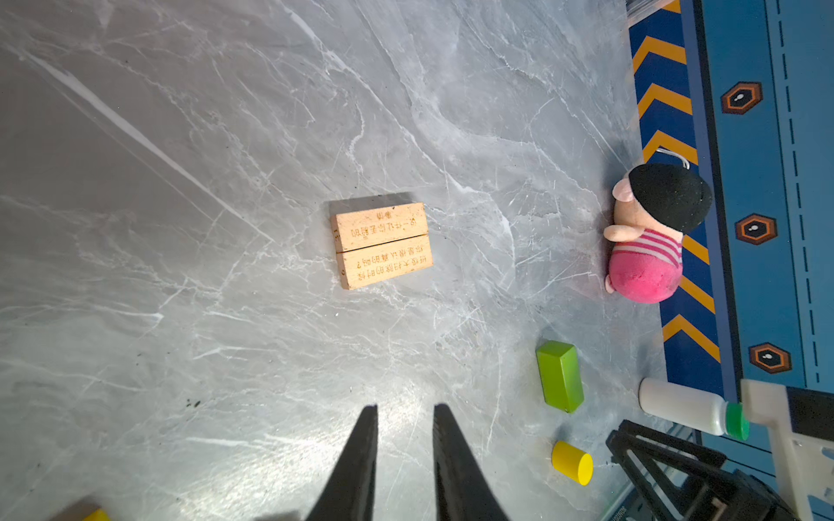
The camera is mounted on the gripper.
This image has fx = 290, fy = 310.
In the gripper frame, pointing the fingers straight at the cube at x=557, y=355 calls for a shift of 16.2 cm to the right and 13.9 cm down.
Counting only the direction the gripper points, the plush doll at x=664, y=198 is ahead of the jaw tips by 29.8 cm.
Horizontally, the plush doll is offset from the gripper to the right.
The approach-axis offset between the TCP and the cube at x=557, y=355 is 16.8 cm.
